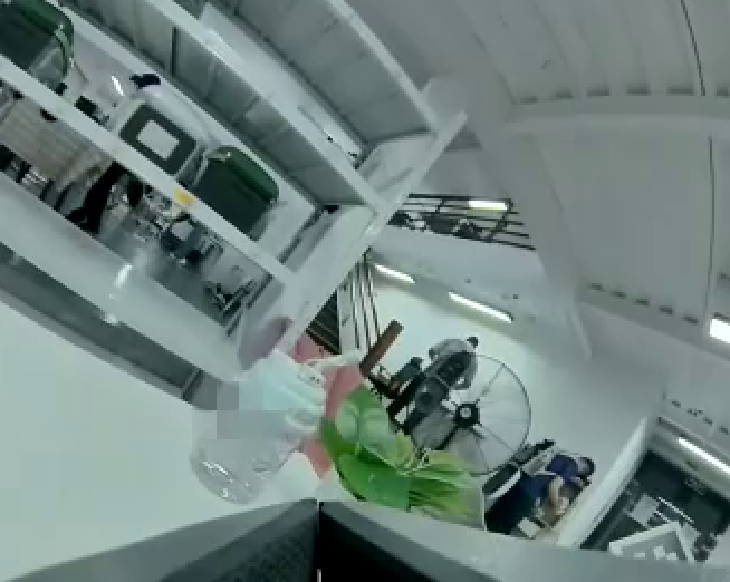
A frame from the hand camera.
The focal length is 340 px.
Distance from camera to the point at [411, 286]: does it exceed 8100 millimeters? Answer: no
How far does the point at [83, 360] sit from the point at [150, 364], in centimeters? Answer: 152.0 centimeters
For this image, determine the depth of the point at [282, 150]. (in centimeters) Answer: 135.3 centimeters
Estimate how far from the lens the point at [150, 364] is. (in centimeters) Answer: 154.1 centimeters
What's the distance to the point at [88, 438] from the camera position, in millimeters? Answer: 208 millimeters
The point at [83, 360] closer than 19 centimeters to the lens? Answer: no
